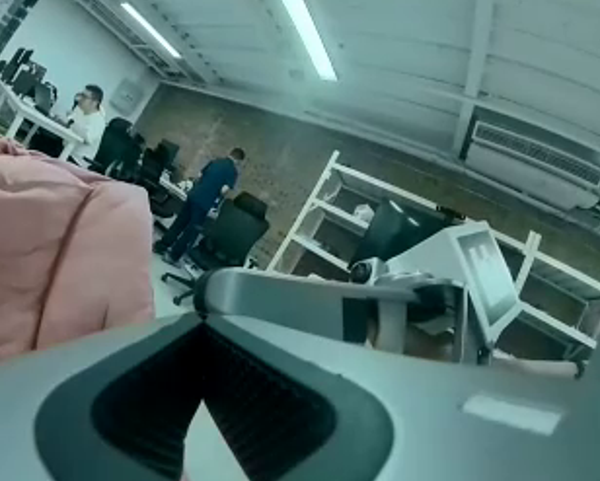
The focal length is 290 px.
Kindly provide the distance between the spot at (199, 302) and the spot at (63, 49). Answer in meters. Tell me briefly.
About 5.55 m apart.
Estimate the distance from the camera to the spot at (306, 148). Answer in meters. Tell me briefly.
Maybe 4.00 m.
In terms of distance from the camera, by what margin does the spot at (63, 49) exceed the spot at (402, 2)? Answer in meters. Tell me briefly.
Just about 1.16 m.
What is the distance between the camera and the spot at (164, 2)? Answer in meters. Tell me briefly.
I'd say 2.85 m.
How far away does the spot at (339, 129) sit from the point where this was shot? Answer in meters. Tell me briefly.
Approximately 3.91 m.
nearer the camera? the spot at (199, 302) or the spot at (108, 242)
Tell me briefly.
That would be the spot at (199, 302).
